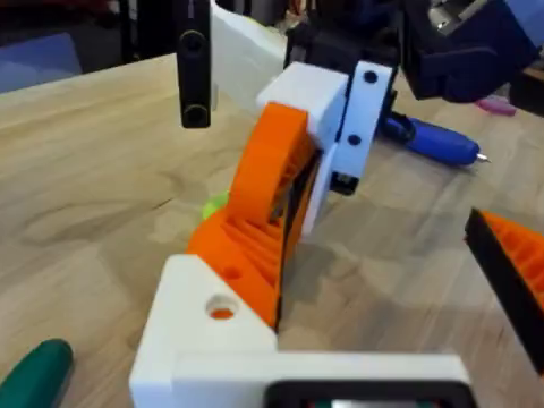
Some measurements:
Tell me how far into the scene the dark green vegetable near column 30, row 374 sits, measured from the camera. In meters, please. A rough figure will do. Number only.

0.24

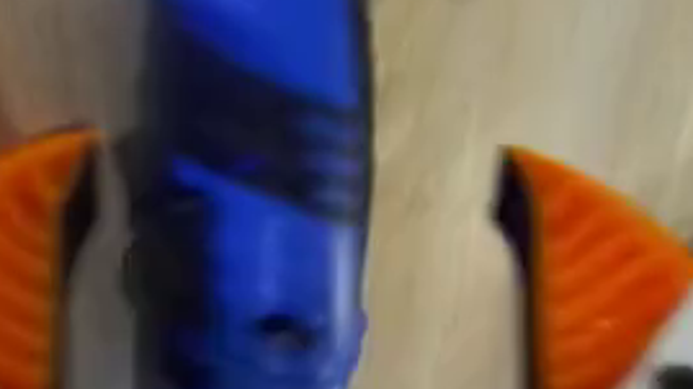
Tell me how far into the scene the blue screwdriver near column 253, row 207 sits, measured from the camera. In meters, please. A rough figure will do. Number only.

0.17

